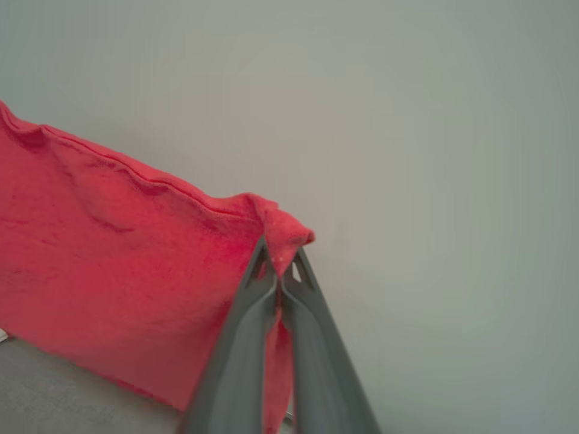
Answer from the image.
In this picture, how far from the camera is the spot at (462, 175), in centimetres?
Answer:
25.7 centimetres
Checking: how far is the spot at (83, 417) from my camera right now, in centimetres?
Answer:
24.1 centimetres
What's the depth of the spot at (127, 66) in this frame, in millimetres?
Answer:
288 millimetres
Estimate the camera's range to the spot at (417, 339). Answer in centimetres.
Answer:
35.8 centimetres
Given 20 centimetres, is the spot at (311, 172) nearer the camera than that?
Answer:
No
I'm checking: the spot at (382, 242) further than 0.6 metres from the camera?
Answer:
No
